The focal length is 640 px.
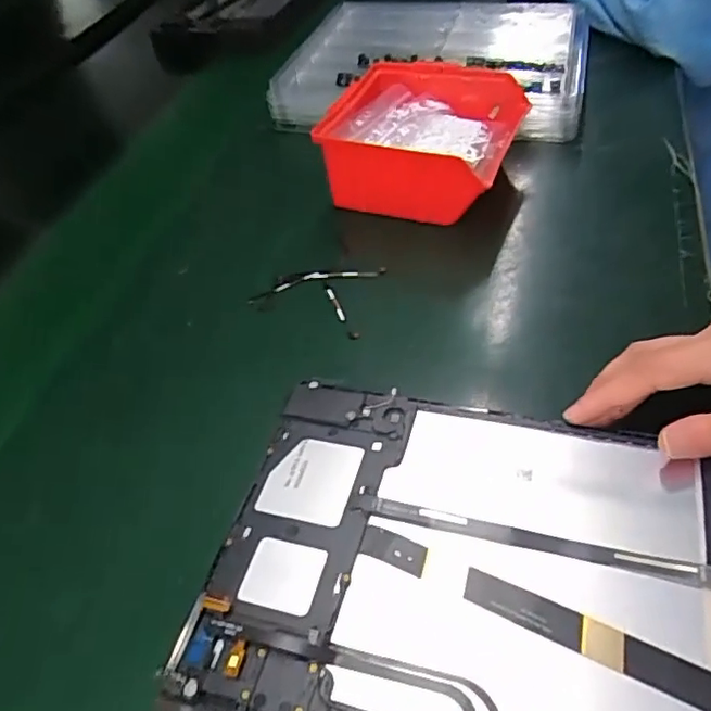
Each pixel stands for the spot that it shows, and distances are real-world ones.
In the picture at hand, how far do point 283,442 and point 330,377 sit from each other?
2.64 inches

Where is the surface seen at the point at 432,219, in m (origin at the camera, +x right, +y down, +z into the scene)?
(0.057, -0.101, 0.461)

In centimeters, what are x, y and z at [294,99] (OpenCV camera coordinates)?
(-5.5, -23.4, 56.8)

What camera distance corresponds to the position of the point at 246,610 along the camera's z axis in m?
0.276

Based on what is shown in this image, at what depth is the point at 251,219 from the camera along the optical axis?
1.656 ft

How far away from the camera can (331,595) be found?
10.79 inches

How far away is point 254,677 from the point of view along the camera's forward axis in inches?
10.17

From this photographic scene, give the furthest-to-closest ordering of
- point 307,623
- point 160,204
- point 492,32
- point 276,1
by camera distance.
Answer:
point 276,1 > point 492,32 > point 160,204 > point 307,623

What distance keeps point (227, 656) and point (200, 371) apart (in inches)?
7.18

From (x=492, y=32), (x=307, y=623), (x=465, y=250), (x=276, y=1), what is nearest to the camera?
(x=307, y=623)

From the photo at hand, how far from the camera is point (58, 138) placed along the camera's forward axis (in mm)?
985

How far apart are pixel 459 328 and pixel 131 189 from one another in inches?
11.36

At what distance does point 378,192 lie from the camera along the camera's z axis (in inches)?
18.17

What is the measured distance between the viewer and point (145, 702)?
0.288 meters

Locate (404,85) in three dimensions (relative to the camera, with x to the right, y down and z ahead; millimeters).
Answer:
(40, -223, 507)

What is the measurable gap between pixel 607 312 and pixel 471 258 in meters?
0.103

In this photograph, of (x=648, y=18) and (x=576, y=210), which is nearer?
(x=576, y=210)

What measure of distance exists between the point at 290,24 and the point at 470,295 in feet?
1.699

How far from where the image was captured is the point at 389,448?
316mm

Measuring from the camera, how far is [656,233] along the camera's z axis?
1.401 ft

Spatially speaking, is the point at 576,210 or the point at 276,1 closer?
the point at 576,210

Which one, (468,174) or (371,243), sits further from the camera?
(371,243)

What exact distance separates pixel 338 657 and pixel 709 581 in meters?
0.148
